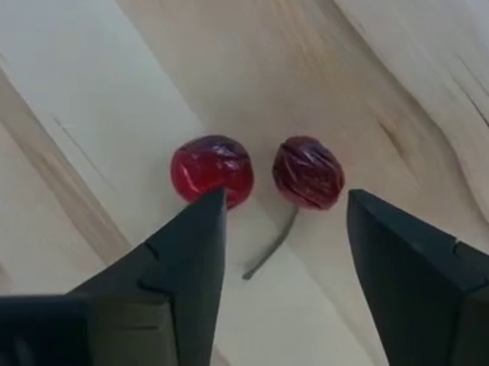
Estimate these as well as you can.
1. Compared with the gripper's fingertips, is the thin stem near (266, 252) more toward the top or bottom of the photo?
Bottom
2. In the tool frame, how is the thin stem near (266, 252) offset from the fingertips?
Left: 0.008 m, down: 0.025 m and forward: 0.014 m
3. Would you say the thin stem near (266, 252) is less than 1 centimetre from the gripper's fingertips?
No
